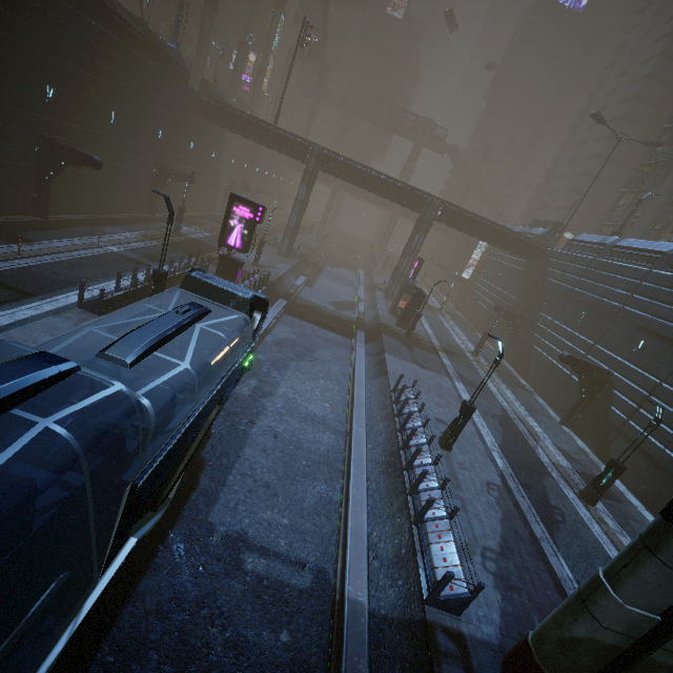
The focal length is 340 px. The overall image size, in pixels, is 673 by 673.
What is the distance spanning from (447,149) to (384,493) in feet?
269

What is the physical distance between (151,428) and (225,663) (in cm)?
573

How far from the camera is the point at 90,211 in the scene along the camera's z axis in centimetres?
2630

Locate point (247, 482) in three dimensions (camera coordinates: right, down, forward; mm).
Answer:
(-2960, 4852, 11211)

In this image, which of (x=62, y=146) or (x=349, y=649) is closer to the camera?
(x=349, y=649)

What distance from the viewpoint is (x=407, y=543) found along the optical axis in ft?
34.2

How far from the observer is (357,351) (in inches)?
906

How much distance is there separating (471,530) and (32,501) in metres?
12.3

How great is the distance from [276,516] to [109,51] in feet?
99.5

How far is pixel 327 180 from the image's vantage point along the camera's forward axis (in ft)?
222

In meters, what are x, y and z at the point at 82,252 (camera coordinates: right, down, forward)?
(-14.68, -4.83, 19.45)

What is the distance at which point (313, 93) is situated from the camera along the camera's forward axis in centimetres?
7256

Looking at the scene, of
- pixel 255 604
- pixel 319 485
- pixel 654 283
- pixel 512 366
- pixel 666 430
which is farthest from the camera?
pixel 512 366

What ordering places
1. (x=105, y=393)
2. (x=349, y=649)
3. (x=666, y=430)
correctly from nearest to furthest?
(x=105, y=393) → (x=349, y=649) → (x=666, y=430)

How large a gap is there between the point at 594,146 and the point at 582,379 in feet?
194

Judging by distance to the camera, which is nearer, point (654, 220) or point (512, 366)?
point (512, 366)

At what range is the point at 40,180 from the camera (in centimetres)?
2077

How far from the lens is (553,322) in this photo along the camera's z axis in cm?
3048

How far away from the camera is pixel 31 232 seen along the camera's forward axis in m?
19.2

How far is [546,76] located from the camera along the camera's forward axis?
7931 centimetres

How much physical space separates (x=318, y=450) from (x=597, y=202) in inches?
2911

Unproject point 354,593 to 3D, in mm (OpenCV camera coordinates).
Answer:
(469, 6554, 8578)

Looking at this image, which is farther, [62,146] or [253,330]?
[62,146]
